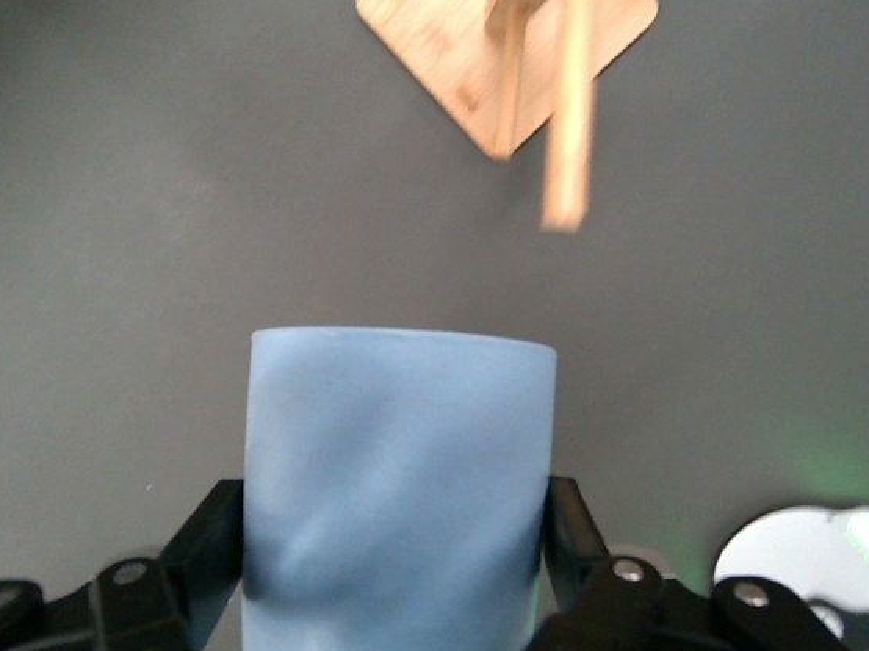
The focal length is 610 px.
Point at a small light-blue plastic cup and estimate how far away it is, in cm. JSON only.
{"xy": [400, 442], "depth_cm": 11.8}
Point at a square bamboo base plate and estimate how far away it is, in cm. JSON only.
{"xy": [421, 2], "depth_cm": 43.6}
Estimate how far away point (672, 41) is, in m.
0.447
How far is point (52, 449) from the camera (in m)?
0.580
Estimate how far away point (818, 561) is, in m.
0.513
